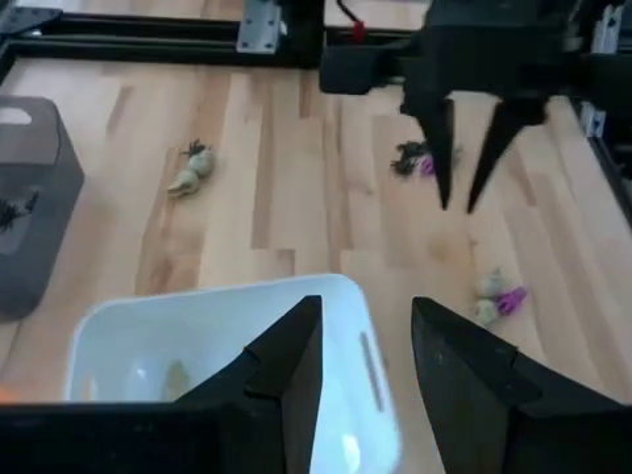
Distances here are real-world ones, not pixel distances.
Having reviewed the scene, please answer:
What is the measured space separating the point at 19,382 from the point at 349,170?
1.165ft

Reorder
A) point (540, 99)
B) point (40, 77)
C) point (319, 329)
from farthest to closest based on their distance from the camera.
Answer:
point (40, 77) > point (540, 99) > point (319, 329)

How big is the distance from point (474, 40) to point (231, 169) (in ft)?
1.060

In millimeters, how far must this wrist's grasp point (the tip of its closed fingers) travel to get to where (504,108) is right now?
183

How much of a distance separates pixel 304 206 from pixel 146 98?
24.7cm

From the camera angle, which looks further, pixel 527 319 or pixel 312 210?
pixel 312 210

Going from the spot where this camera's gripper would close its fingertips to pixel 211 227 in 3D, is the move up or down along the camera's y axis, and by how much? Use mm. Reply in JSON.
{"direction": "up", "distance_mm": 30}

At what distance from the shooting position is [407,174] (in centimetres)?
47.3

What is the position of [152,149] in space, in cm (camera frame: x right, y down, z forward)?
(-18.0, -9.6, 47.6)

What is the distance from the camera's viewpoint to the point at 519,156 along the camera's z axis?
496 millimetres

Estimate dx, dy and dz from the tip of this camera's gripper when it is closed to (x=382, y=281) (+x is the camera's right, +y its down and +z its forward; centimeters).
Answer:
(4.9, 2.1, 29.0)

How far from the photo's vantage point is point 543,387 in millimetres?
61

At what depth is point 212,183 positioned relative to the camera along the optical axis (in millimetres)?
454

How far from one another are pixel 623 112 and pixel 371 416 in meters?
0.237

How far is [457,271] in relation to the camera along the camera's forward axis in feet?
1.338

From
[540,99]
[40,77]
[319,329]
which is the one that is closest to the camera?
[319,329]

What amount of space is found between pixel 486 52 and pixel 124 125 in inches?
16.81

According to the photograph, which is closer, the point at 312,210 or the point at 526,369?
the point at 526,369

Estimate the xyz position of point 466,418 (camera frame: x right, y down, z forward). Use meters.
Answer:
(0.026, 0.031, 0.072)

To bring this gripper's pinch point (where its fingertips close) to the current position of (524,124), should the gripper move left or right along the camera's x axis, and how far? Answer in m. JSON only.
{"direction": "right", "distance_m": 0.105}

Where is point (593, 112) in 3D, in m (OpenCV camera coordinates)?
(0.344, -0.155, 0.515)

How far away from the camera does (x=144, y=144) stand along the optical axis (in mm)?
480

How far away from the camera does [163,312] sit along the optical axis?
311 mm

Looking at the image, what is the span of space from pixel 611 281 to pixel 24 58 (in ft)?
2.385

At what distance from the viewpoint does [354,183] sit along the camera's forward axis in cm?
46.3

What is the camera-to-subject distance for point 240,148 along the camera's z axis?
48.3cm

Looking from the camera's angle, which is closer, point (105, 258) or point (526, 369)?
point (526, 369)
